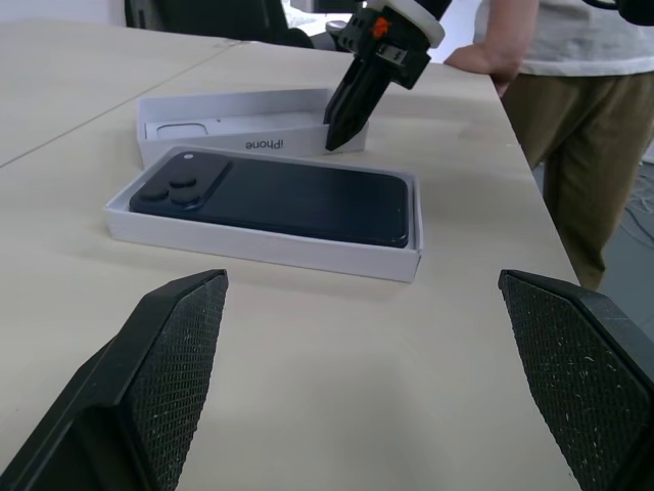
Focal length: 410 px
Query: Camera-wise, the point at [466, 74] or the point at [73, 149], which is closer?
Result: point at [73, 149]
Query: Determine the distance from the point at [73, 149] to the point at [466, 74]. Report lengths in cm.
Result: 62.2
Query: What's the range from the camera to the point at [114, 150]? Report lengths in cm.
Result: 32.0
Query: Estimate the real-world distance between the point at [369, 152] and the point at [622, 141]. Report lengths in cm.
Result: 79.4
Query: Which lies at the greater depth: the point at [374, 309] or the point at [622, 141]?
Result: point at [622, 141]
